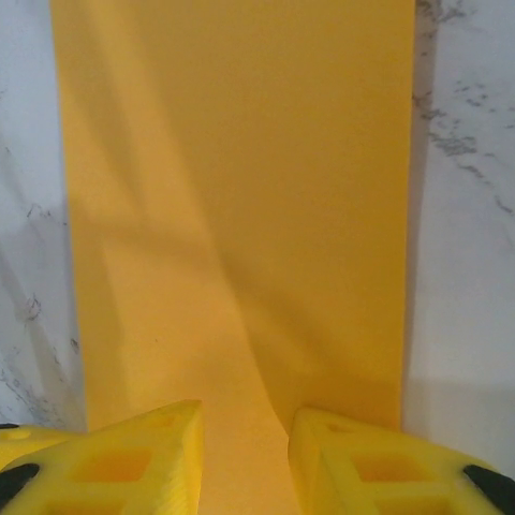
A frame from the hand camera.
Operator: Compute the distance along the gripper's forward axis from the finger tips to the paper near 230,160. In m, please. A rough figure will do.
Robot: That'd be 0.02 m.
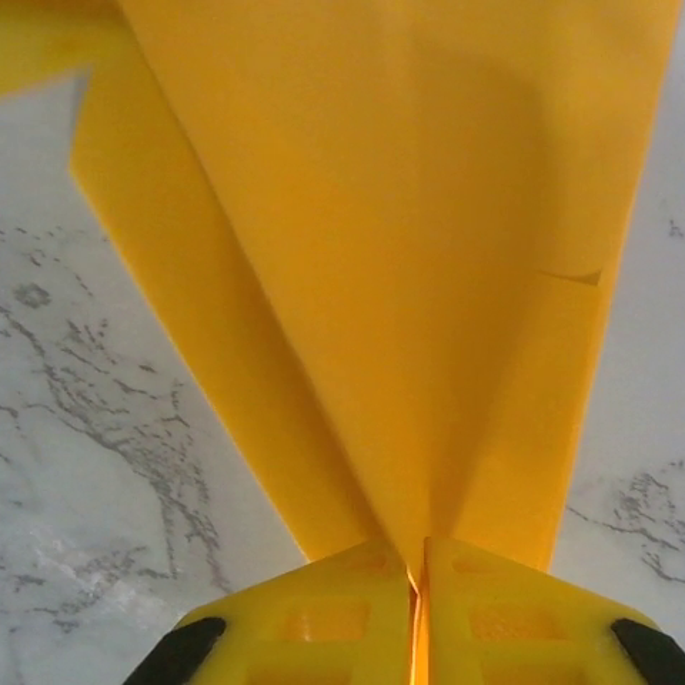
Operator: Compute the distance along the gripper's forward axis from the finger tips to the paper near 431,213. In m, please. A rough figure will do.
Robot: That'd be 0.03 m.
